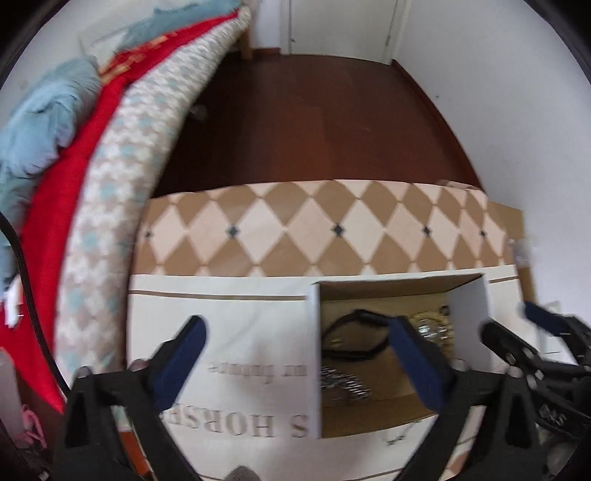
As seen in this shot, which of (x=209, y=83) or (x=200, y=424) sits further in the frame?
(x=209, y=83)

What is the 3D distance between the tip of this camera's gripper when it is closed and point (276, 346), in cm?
10.1

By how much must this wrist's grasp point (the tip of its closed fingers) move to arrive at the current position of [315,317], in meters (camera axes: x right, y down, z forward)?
(0.013, 0.012, 0.023)

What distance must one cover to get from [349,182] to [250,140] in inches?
31.06

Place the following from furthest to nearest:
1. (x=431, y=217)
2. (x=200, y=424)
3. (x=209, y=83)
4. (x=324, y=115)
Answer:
(x=209, y=83), (x=324, y=115), (x=431, y=217), (x=200, y=424)

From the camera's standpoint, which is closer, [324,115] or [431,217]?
[431,217]

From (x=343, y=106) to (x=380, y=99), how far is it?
0.298 metres

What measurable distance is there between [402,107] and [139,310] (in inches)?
59.85

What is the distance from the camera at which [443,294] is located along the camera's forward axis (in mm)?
229

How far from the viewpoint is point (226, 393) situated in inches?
7.44

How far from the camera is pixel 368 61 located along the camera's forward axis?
1.339 meters

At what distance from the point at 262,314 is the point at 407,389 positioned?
17.9cm

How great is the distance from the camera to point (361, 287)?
18.0cm

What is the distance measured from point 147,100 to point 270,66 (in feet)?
4.293

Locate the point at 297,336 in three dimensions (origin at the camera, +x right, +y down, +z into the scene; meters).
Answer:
(0.000, 0.084, 0.214)

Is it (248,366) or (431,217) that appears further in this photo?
(431,217)

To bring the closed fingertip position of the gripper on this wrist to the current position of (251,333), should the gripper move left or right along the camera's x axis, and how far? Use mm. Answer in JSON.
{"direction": "left", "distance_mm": 45}

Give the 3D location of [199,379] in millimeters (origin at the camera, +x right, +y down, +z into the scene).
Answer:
(-101, 133, 193)

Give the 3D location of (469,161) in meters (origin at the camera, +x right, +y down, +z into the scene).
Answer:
(0.873, -0.448, 0.833)

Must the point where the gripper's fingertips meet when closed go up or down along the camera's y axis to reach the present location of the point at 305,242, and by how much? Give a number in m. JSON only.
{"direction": "up", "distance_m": 0.043}

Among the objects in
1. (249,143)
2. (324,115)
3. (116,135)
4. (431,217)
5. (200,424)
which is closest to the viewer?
(200,424)

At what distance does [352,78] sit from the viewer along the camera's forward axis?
117.8 cm

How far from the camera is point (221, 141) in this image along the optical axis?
0.901 meters

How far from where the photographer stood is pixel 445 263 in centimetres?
24.3

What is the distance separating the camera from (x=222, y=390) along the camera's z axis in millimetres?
190

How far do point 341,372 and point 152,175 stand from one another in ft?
1.391

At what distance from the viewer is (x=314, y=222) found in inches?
10.15
